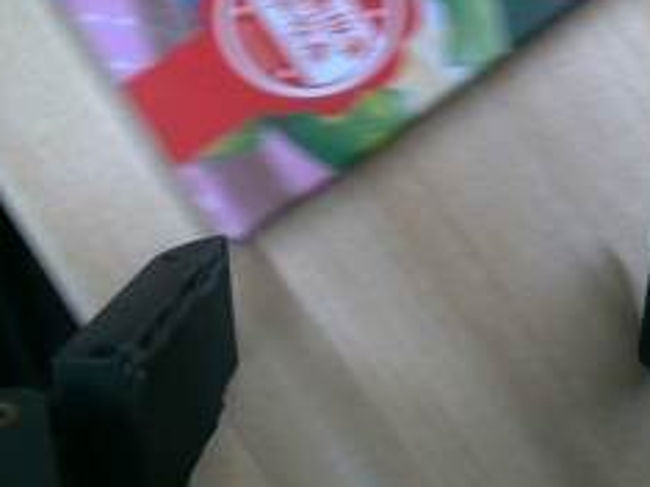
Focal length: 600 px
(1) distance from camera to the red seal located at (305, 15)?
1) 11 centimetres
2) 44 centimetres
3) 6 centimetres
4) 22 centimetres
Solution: 1
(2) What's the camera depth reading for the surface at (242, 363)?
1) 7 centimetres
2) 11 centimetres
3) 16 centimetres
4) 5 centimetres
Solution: 2
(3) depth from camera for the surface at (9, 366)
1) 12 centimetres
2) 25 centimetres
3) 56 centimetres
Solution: 1
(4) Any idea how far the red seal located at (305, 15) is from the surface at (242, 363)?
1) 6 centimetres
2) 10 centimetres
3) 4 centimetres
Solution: 1
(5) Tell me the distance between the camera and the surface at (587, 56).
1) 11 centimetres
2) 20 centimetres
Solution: 1
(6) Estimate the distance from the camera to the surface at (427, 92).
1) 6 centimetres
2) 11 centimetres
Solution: 2
